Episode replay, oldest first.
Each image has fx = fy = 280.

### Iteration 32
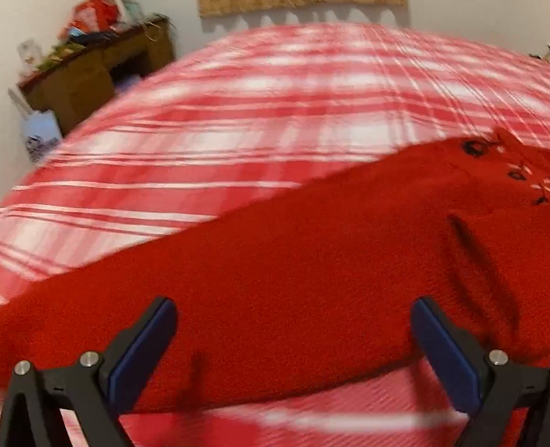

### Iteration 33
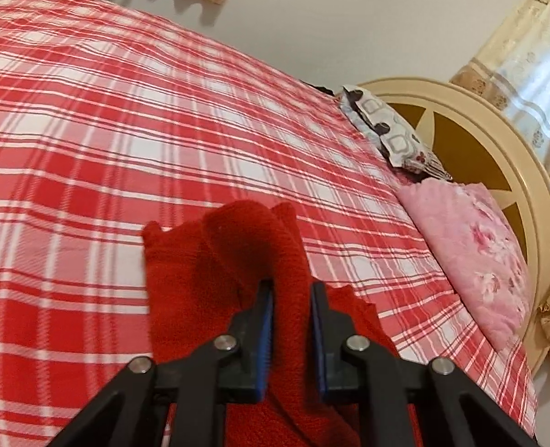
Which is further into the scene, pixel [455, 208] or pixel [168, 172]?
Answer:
Of the two, pixel [455, 208] and pixel [168, 172], the farther is pixel [455, 208].
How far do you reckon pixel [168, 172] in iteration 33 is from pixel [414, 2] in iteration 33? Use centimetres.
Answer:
The distance from pixel [168, 172] in iteration 33 to pixel [414, 2] in iteration 33 is 195.0 cm.
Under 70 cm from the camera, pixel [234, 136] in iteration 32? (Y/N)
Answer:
Y
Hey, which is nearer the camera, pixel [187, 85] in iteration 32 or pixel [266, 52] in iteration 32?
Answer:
For pixel [187, 85] in iteration 32 versus pixel [266, 52] in iteration 32, closer to the camera is pixel [187, 85] in iteration 32.
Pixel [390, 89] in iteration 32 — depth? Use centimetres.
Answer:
The camera sees pixel [390, 89] in iteration 32 at a depth of 33.2 cm.
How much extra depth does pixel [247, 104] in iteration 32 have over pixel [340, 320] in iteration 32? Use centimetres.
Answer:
The difference in camera distance, pixel [247, 104] in iteration 32 minus pixel [340, 320] in iteration 32, is 21.4 cm.
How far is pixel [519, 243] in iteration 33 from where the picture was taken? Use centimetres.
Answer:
In camera coordinates, pixel [519, 243] in iteration 33 has a depth of 75.4 cm.
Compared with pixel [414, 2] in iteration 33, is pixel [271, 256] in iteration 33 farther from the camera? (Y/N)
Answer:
N
